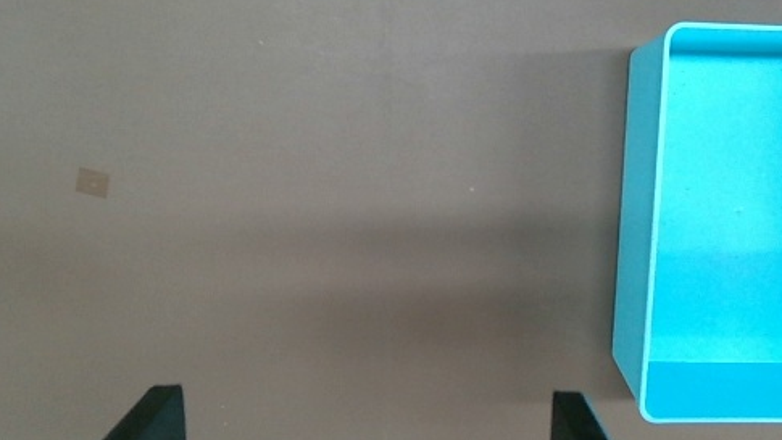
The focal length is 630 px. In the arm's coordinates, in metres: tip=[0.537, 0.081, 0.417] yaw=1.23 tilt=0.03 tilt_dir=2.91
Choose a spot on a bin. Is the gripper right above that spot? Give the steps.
Bin: pixel (637, 208)
Spot straight below the gripper: (400, 203)
Gap right in the picture: about 0.203 m
Gap up in the picture: about -0.001 m
Picture right, in the arm's axes = (cos(yaw), sin(yaw)) = (cos(1.23), sin(1.23)) = (0.334, 0.942)
Picture up, in the arm's axes = (-sin(yaw), cos(yaw)) = (-0.942, 0.334)
Move = gap right * picture right + gap up * picture up = 0.203 * (0.334, 0.942) + (-0.001) * (-0.942, 0.334) = (0.069, 0.191) m
Target = tip + move = (0.537, 0.081) + (0.069, 0.191) = (0.606, 0.272) m
Distance to move = sqrt(0.069^2 + 0.191^2) = 0.203 m
Lined up (within 0.02 m)? 0.203 >= 0.02, so no
